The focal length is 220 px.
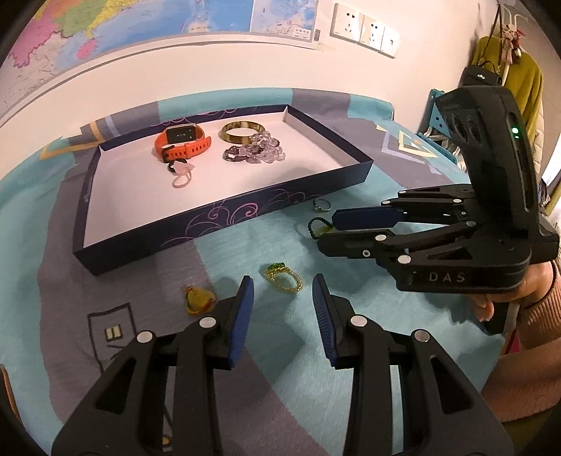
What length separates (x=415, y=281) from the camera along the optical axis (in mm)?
88

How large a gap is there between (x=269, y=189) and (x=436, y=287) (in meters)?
0.130

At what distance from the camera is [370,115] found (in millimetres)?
504

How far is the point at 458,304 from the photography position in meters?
0.143

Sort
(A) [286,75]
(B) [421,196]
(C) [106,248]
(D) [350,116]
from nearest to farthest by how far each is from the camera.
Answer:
(C) [106,248] < (B) [421,196] < (A) [286,75] < (D) [350,116]

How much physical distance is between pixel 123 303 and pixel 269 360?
0.343 feet

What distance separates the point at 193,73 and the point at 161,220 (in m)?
0.292

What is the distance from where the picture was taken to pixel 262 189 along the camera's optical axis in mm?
160

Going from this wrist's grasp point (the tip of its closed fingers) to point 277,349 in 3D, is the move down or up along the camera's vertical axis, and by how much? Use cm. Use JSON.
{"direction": "down", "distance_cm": 3.9}

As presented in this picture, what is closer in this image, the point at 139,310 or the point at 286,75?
the point at 139,310

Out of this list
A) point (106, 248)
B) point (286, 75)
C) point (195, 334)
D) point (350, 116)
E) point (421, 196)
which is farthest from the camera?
point (350, 116)

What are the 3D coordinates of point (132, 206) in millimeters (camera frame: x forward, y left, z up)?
(167, 140, 19)

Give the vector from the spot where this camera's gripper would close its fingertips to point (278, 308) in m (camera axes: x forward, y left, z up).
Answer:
(0.002, 0.002, -0.018)

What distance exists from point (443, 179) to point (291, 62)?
1.186ft

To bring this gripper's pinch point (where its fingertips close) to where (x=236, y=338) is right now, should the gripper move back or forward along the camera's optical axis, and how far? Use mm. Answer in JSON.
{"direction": "back", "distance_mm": 58}

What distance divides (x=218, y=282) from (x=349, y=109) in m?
0.506

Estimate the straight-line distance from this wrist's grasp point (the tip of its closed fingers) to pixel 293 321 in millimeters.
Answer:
27

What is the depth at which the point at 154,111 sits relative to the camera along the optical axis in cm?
26.1

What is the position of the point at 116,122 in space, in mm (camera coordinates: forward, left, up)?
(233, 257, 162)

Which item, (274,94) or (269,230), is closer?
(269,230)

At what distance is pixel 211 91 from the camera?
303 millimetres

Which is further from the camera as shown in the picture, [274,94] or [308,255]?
[274,94]

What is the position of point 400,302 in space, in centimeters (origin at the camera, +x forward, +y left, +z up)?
(14.3, -9.3, -5.9)

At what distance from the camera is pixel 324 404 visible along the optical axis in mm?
91

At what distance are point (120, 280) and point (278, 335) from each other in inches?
4.72

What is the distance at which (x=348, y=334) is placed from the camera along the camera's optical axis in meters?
0.073

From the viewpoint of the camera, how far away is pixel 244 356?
10.8cm
